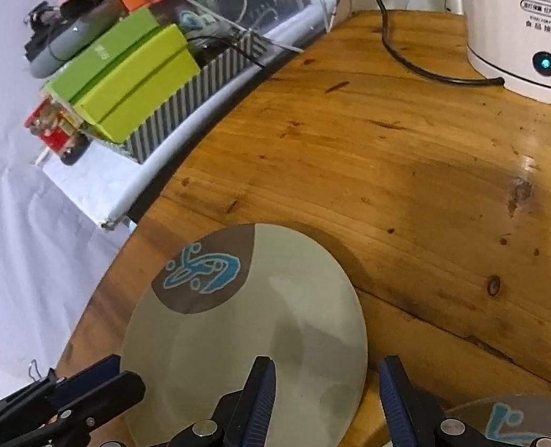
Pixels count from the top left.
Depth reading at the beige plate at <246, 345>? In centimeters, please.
16 cm.
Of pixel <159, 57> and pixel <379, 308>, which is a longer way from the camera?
Pixel <159, 57>.
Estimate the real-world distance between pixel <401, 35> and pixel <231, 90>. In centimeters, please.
22 cm.
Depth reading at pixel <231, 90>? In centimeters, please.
40 cm.
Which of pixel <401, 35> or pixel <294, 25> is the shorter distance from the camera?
Pixel <401, 35>.
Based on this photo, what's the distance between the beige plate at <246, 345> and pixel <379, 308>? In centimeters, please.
7 cm.
